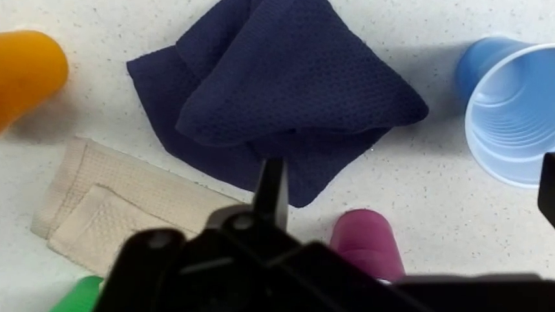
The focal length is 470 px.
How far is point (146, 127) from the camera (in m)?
0.435
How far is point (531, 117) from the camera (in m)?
0.358
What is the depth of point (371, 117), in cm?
36.6
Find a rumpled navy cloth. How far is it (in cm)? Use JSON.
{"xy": [294, 81], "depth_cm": 35.1}
